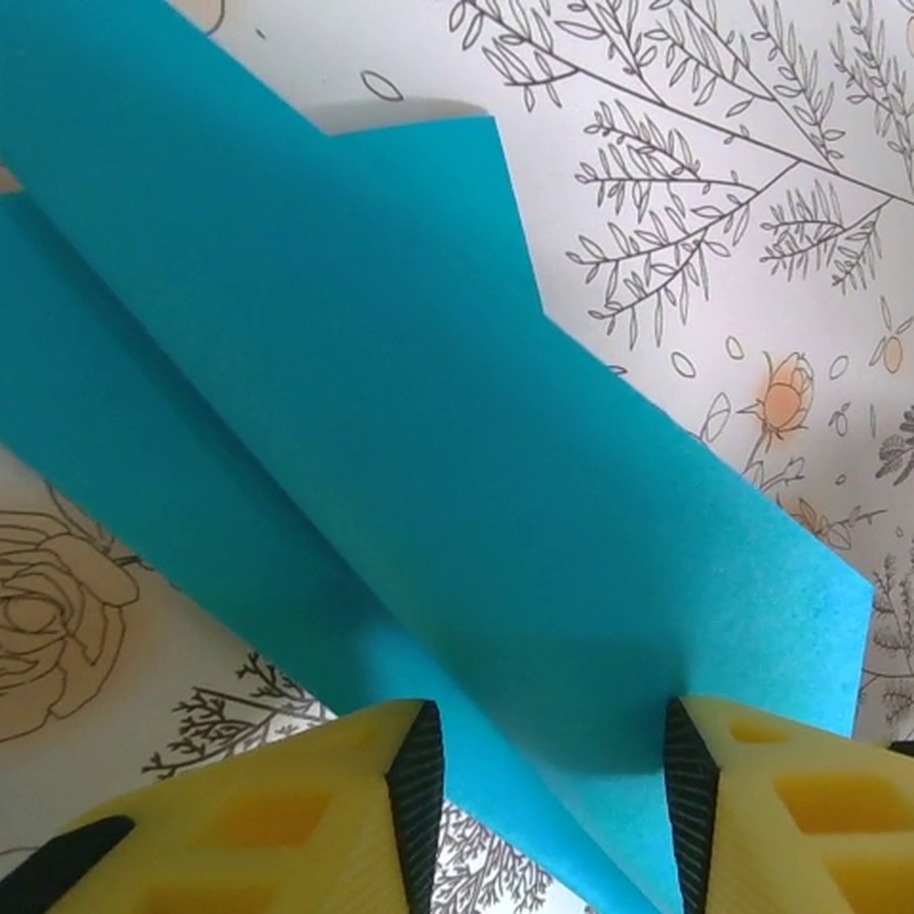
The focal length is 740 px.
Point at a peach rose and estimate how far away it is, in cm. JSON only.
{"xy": [23, 600], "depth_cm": 8.0}
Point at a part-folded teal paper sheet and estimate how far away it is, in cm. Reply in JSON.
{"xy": [395, 496], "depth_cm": 8.7}
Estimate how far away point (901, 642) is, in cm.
20.9
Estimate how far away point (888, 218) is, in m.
0.18
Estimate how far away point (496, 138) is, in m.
0.11
